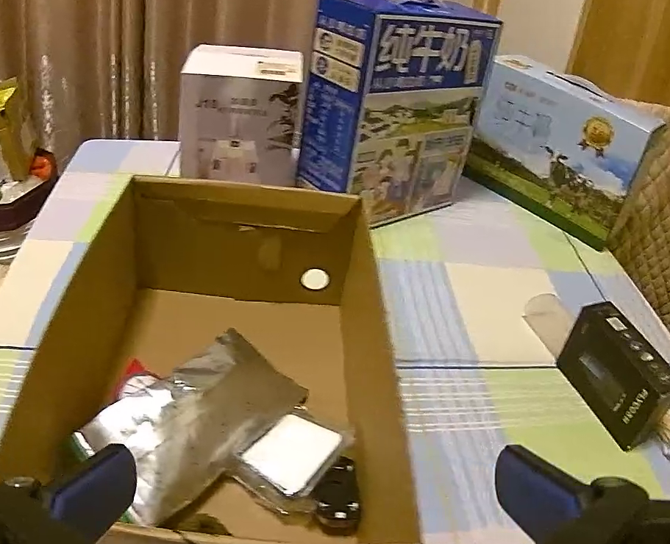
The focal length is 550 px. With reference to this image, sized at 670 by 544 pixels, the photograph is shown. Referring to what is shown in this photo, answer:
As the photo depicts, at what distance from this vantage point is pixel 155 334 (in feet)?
1.601

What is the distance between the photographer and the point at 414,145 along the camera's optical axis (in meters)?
0.657

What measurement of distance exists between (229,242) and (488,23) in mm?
415

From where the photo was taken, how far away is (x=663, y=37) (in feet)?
2.580

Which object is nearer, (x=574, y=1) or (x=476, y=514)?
(x=476, y=514)

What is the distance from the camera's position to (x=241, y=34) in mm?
1522

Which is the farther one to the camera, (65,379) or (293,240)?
(293,240)

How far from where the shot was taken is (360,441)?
1.274 feet

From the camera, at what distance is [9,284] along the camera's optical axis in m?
0.508

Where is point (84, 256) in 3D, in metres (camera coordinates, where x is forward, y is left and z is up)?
(0.363, 0.177, 0.014)

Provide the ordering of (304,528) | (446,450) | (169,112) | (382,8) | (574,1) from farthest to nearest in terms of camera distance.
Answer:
(169,112) → (574,1) → (382,8) → (446,450) → (304,528)

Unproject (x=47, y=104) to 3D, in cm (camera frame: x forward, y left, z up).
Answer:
(153.9, 91.5, 55.6)

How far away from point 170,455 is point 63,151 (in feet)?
5.299

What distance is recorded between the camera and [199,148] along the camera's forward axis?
0.620m

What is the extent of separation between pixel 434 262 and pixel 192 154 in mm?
317

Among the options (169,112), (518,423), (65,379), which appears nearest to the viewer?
(65,379)

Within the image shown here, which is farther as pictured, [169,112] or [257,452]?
[169,112]

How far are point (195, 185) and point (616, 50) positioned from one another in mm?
756

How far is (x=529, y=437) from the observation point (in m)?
0.459

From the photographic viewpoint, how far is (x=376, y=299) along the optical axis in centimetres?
39.0

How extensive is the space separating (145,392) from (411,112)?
434 millimetres

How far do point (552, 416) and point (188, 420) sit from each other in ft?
1.104

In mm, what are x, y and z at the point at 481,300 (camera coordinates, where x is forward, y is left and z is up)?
(613, -167, -31)
